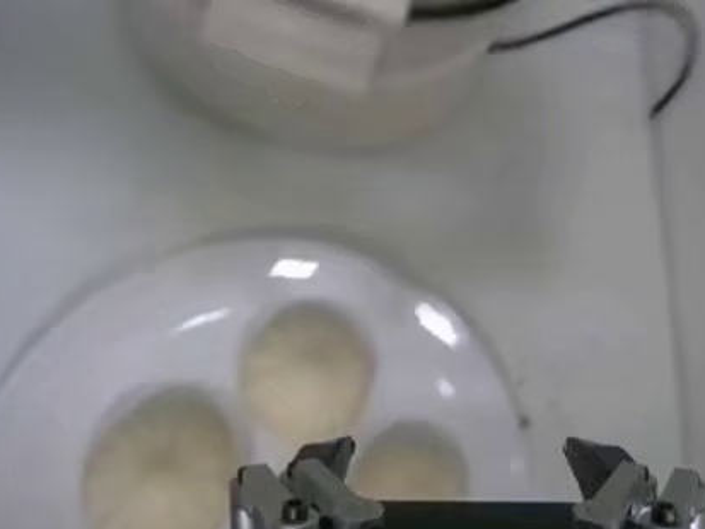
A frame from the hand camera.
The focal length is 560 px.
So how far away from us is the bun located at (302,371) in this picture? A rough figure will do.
Approximately 0.34 metres
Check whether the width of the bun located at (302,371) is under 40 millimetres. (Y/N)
N
